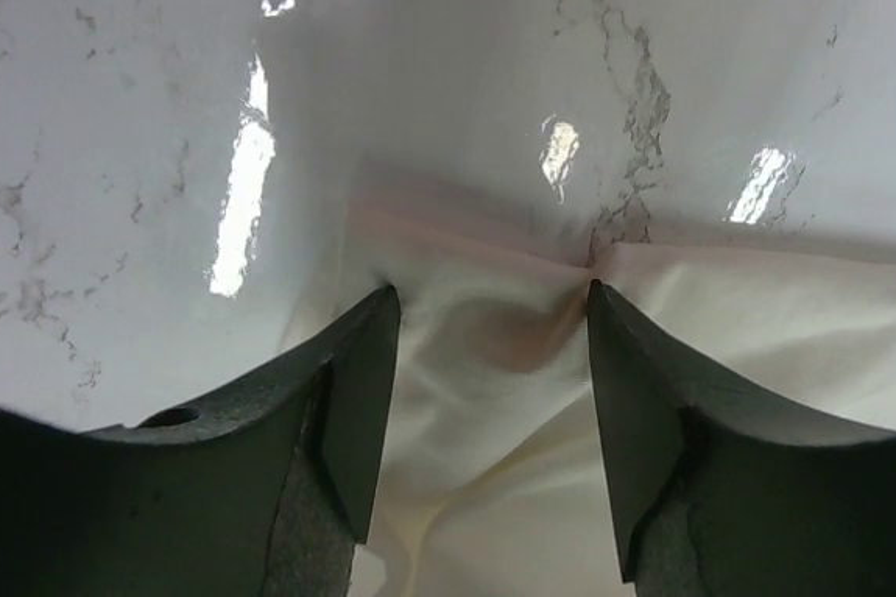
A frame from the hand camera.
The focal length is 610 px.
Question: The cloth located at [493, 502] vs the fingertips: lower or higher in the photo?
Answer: lower

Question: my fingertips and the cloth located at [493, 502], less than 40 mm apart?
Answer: no

